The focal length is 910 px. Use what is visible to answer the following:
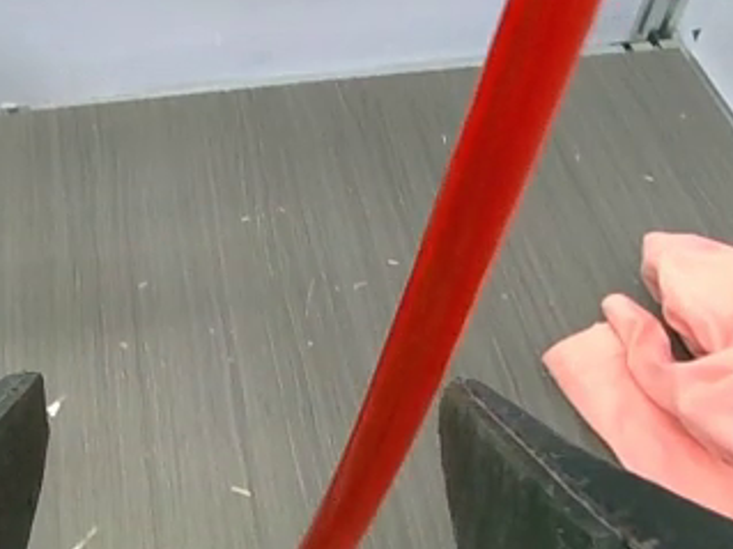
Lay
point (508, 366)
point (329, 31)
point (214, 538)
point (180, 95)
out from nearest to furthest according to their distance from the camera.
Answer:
1. point (214, 538)
2. point (508, 366)
3. point (180, 95)
4. point (329, 31)

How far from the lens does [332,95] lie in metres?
0.840

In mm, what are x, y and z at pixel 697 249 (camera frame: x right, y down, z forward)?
(231, -18, 670)

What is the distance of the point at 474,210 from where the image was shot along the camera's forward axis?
140 mm

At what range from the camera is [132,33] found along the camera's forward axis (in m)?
0.835

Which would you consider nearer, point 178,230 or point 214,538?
point 214,538

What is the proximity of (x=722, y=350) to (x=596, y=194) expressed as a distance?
0.737 feet

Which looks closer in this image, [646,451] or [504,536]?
[504,536]

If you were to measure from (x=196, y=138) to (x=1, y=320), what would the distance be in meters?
0.242

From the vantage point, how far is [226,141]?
0.791 meters

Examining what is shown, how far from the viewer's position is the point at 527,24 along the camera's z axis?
121 mm

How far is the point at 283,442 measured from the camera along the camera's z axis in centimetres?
61.1

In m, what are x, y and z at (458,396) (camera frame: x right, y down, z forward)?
(0.014, 0.019, 0.143)

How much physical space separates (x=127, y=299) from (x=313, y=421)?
174 mm

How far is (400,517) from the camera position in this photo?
0.584 meters

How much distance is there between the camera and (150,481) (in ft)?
1.911

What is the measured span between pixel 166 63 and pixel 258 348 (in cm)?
35.6

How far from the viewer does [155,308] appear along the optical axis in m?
0.671

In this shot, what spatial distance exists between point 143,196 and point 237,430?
0.238 m

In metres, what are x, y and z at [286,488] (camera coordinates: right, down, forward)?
(-0.053, 0.140, 0.589)

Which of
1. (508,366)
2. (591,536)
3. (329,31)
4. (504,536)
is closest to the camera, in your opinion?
(591,536)
